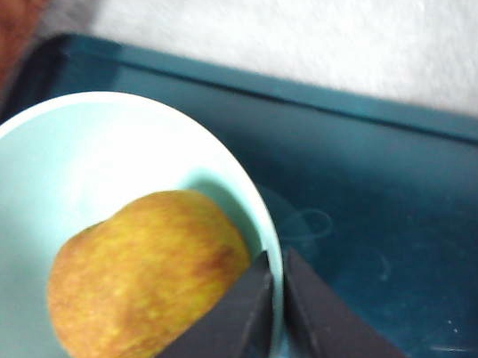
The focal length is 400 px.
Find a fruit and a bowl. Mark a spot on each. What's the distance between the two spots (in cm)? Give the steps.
Fruit: at (132, 280), depth: about 12.6 cm
Bowl: at (83, 154), depth: about 15.1 cm
Difference in the image plane: about 4.9 cm
Depth difference = 15.1 - 12.6 = 2.5 cm
Straight-line distance = sqrt(difference in the image plane^2 + depth difference^2) = sqrt(4.9^2 + 2.5^2) = 5.5 cm
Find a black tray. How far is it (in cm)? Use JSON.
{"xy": [418, 208], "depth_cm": 17.0}
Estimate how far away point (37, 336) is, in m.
0.148
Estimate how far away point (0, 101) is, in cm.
21.7
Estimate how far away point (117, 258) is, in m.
0.129
